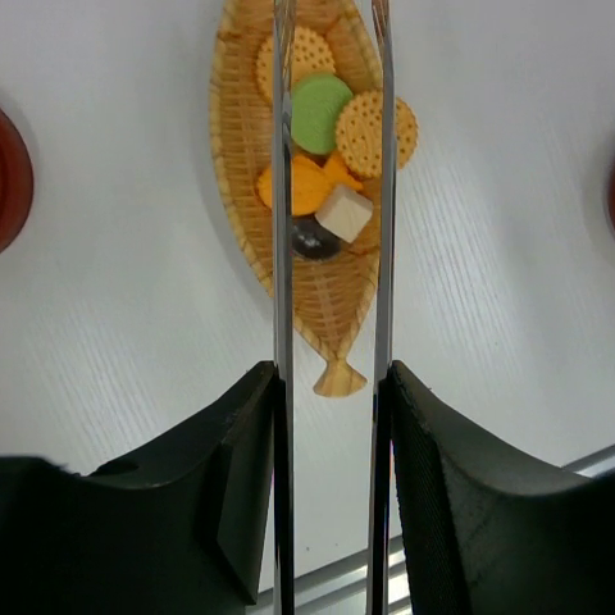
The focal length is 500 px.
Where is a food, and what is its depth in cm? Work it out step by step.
Position in the image: (322, 95)
Edges: (322, 73), (322, 154)
Apparent size = 154 - 73 = 81 px
Actual size ~ 4.5 cm
Depth = focal length * actual size / apparent size = 500 * 4.5 / 81 = 27.8 cm
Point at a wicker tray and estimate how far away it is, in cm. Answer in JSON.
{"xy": [336, 288], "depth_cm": 31.5}
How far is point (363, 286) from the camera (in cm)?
30.3
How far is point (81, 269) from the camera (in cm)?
31.7
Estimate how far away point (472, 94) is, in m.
0.33
